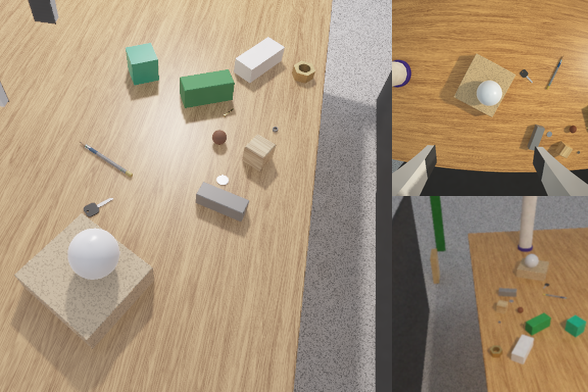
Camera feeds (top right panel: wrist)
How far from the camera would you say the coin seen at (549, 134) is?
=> 55.6 centimetres.
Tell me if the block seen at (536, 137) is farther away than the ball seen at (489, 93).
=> Yes.
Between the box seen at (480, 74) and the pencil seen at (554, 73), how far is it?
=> 23.4 centimetres.
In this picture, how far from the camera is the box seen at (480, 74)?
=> 47.9 centimetres.
